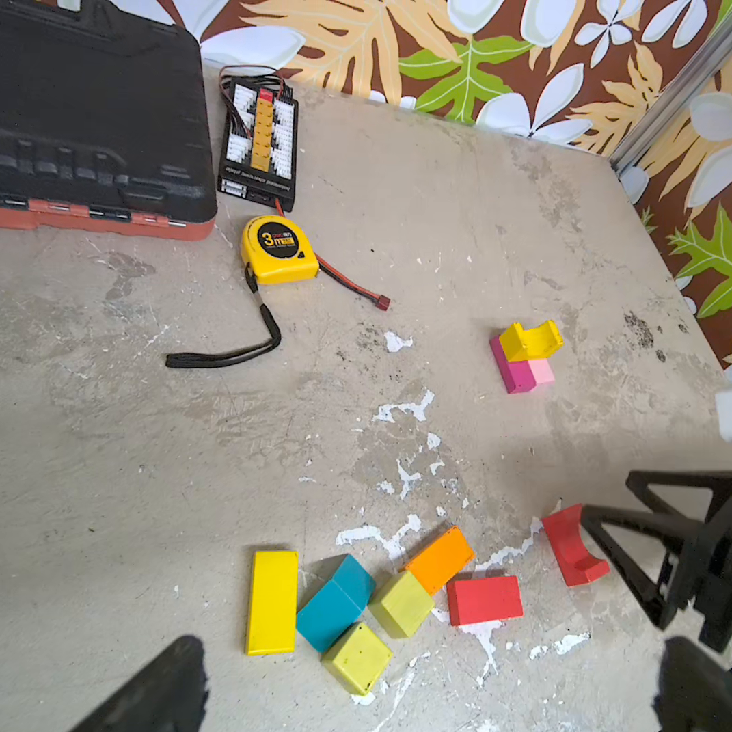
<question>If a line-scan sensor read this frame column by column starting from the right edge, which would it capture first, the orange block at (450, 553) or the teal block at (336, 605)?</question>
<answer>the orange block</answer>
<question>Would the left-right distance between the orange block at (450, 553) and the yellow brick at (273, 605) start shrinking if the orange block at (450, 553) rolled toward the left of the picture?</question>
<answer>yes</answer>
